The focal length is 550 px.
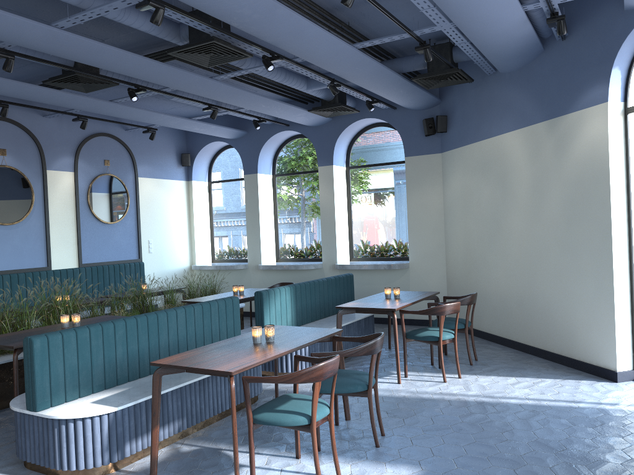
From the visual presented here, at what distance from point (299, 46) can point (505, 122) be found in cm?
292

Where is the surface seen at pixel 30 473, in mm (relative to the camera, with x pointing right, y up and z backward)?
(-1966, -1618, -3762)

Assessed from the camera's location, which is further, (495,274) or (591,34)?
(495,274)

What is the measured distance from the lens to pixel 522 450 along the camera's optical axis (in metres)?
3.78

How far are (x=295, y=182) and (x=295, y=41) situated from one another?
5.19 metres

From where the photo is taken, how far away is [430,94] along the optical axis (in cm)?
789

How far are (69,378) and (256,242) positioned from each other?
6467mm

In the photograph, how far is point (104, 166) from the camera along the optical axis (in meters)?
9.30

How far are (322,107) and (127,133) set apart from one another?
370cm

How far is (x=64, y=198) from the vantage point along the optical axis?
8618 mm

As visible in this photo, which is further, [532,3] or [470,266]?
[470,266]

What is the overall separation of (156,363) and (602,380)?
4.25 metres

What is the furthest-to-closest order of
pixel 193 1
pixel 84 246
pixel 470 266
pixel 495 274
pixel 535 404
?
pixel 84 246, pixel 470 266, pixel 495 274, pixel 535 404, pixel 193 1

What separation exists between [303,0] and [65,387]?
400 centimetres

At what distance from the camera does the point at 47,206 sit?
8.35 metres

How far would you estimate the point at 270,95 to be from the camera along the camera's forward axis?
931 cm

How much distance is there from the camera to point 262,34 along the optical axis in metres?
5.00

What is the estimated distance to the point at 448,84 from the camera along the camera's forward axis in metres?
7.06

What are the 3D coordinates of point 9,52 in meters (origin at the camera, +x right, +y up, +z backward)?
(-3.02, 1.82, -5.40)

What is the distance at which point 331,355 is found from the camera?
152 inches

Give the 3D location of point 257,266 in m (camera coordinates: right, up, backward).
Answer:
(-1.11, -0.55, -10.24)

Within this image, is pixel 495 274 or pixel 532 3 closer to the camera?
pixel 532 3

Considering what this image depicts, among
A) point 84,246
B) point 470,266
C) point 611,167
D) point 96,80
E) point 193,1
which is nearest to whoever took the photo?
point 193,1
